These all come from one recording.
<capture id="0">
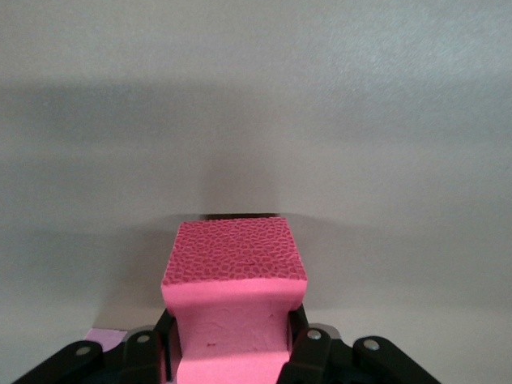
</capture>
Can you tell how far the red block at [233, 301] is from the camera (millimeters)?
126 millimetres
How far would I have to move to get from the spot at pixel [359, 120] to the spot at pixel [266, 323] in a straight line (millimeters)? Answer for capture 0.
116 millimetres
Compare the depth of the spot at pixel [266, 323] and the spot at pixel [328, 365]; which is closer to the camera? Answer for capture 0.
The spot at pixel [328, 365]
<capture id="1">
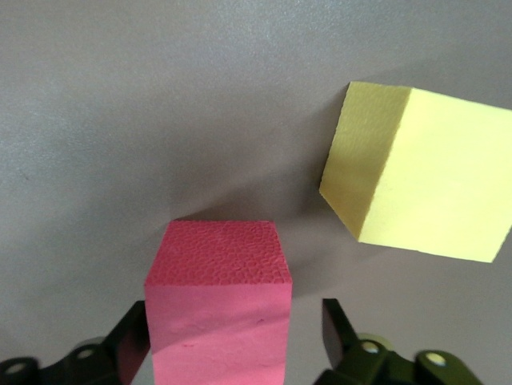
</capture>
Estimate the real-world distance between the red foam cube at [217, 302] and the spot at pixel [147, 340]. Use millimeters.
46 millimetres
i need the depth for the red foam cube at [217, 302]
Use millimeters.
129 millimetres
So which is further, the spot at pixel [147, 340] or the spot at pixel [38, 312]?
The spot at pixel [38, 312]
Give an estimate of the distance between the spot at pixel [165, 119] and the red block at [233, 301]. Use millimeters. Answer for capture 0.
106 millimetres
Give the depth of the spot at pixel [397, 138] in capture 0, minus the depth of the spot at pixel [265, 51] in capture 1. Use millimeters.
27 millimetres
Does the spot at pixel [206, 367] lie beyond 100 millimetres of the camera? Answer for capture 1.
Yes
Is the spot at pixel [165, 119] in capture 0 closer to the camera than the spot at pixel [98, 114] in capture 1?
No
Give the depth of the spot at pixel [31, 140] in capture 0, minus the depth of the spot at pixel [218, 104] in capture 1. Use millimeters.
26 millimetres
